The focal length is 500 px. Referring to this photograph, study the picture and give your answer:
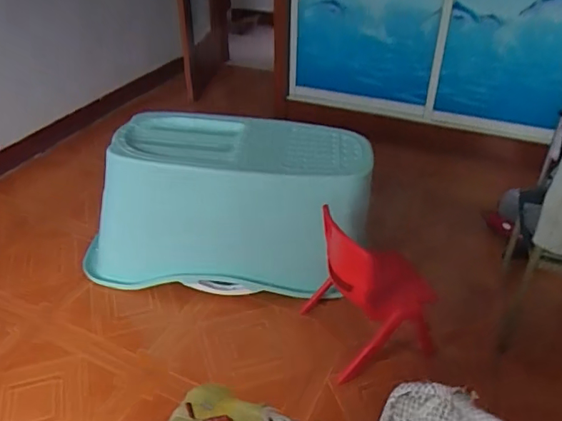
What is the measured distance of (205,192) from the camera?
1669 millimetres

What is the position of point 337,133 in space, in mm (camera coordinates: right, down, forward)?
(193, -268, 1749)

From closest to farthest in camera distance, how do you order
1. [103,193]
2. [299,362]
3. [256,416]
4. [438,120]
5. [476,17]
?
[256,416] → [299,362] → [103,193] → [476,17] → [438,120]

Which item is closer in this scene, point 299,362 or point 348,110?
point 299,362

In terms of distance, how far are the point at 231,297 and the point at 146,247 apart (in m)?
0.36

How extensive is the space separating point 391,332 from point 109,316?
98.9cm

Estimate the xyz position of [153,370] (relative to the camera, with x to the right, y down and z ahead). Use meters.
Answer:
(-0.412, 0.517, 1.590)

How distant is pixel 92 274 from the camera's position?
189.0 cm

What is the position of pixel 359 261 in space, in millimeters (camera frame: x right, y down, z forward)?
(236, 154, 1537)

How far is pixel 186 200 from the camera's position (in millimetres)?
1705

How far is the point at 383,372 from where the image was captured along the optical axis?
65.59 inches

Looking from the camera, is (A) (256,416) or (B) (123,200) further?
(B) (123,200)

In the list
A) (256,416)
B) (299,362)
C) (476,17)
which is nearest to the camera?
(256,416)

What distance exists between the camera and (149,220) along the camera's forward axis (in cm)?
177.9

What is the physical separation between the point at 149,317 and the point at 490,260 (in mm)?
1358

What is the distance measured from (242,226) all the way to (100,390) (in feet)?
2.29

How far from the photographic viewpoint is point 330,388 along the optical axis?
62.68 inches

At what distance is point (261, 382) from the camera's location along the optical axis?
1.63 metres

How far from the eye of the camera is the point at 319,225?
1.69m

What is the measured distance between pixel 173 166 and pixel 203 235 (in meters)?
0.27

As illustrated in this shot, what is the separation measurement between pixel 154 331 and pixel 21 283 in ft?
2.10

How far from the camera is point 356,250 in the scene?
5.028 feet

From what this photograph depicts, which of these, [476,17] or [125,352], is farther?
[476,17]
